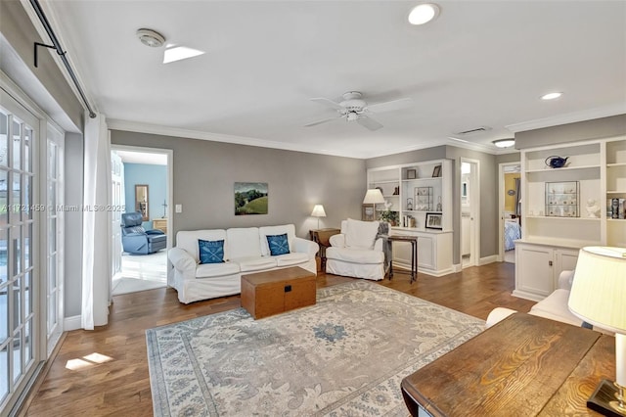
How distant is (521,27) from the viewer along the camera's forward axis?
5.91ft

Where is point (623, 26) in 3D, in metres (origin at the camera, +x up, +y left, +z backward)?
(1.13, -1.94, -1.79)

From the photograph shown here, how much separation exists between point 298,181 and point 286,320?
303 centimetres

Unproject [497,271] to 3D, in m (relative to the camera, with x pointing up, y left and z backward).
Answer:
(-1.17, -3.41, -5.28)

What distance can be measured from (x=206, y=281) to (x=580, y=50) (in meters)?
4.27

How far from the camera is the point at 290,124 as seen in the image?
4.04 m

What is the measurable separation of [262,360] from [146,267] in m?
4.39

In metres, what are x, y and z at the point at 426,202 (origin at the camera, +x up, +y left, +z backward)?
(0.13, -2.27, -5.68)

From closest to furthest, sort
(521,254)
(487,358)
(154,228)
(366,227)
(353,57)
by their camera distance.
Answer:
(487,358) → (353,57) → (521,254) → (366,227) → (154,228)

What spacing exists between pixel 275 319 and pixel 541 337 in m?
2.44

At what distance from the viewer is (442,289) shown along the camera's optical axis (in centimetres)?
424

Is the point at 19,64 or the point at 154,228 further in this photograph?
the point at 154,228

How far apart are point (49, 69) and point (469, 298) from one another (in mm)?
4857

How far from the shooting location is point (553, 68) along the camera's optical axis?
2326 mm

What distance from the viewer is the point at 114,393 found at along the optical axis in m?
1.97

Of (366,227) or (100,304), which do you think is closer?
(100,304)

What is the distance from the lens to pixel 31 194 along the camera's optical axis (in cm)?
216

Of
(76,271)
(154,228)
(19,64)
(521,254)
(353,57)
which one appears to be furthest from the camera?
(154,228)

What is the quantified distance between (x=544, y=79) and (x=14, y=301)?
14.5 ft

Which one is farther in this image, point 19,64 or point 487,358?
point 19,64

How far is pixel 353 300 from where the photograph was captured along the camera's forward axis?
12.3 ft

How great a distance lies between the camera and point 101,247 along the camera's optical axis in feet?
9.94

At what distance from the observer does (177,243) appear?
13.7ft
